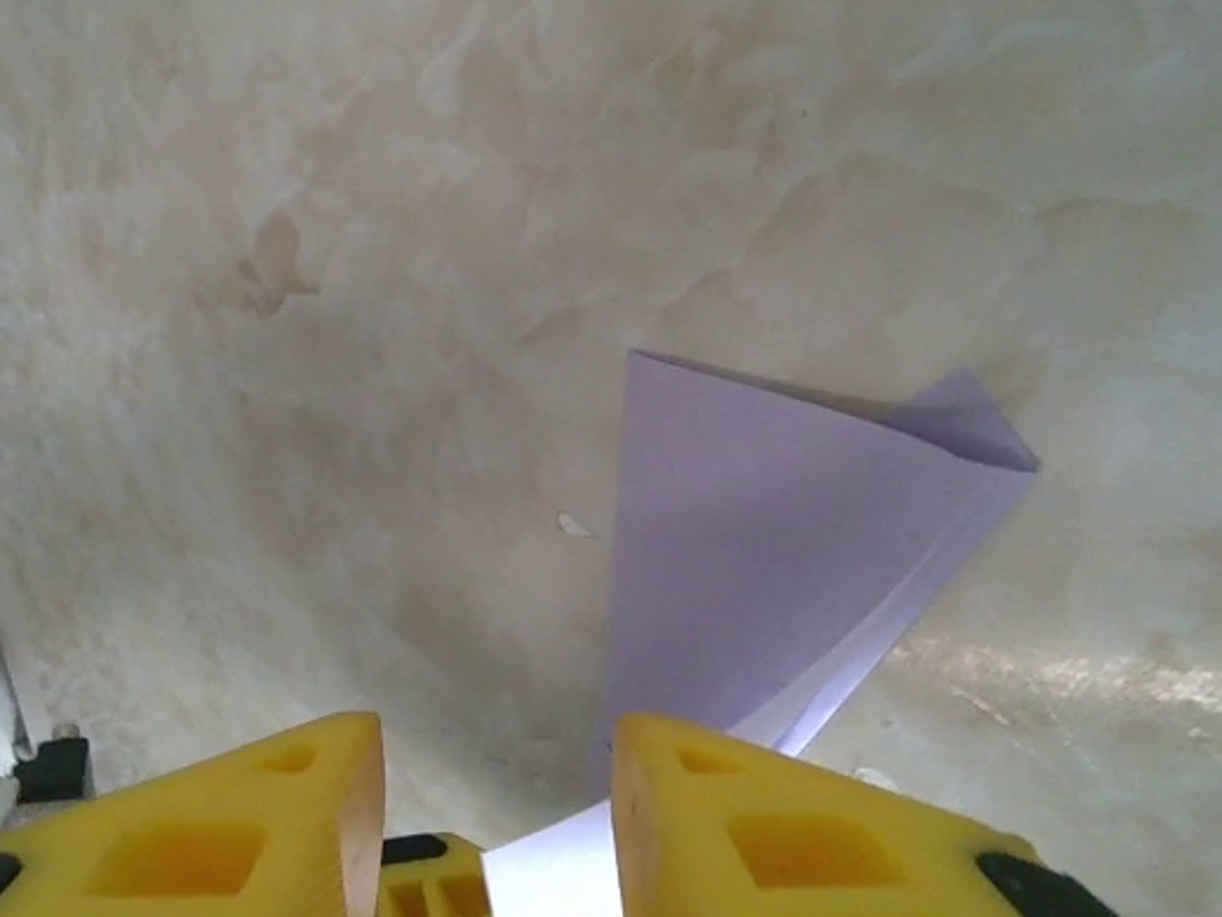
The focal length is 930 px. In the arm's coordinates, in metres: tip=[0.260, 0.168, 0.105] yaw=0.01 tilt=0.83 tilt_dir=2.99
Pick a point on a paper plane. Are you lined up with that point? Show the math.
Paper plane: at (776, 544)
Spot straight below the gripper: (909, 494)
Error right in the image ≈ -0.023 m
Error up in the image ≈ -0.018 m
Image right, in the arm's axes = (cos(yaw), sin(yaw)) = (cos(0.01), sin(0.01)) = (1.000, 0.010)
Image up, in the arm's axes = (-sin(yaw), cos(yaw)) = (-0.010, 1.000)
Move = error right × image right + error up × image up = -0.023 × (1.000, 0.010) + (-0.018) × (-0.010, 1.000) = (-0.023, -0.018) m
New position = tip + move = (0.260, 0.168) + (-0.023, -0.018) = (0.237, 0.150) m
Length of the move = √((-0.023)² + (-0.018)²) = 0.029 m
Lined up (within 0.02 m)? 0.029 ≥ 0.02, so no
